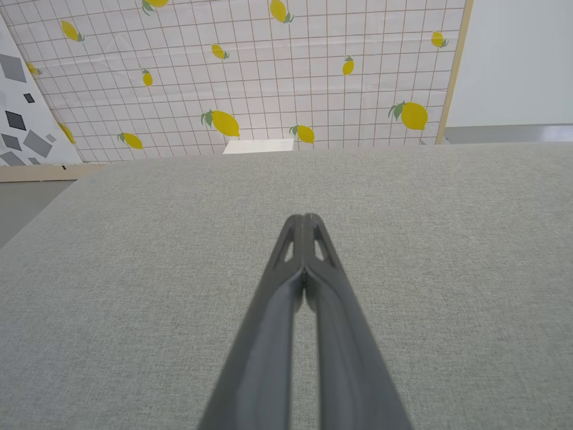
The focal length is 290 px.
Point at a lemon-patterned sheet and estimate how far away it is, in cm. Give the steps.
Location: (174, 75)
Opposite edges: (35, 79), (449, 79)
Size in pixels = 449 - 35 = 414 px
True size ≈ 127.3 cm
Depth = focal length × true size / size in pixels = 290 × 127.3 / 414 = 89.2 cm
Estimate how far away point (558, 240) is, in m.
0.259
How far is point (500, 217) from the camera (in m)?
0.288
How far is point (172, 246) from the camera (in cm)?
30.0
